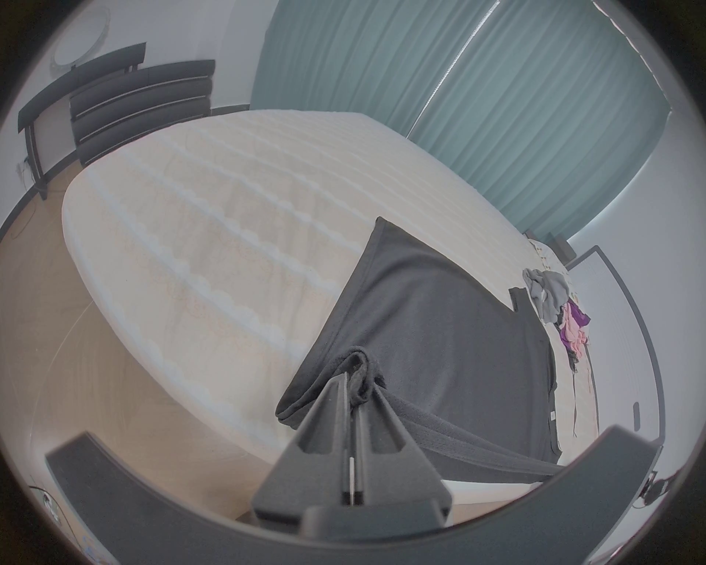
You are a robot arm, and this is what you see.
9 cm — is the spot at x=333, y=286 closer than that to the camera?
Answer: No.
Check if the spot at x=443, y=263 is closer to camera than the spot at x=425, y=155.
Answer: Yes.
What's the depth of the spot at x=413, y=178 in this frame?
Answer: About 53.2 cm.
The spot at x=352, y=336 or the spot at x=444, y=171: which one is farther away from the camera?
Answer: The spot at x=444, y=171.
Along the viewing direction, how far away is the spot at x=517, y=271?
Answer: About 54.2 cm.
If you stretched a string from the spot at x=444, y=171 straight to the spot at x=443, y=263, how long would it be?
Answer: About 86.6 cm.
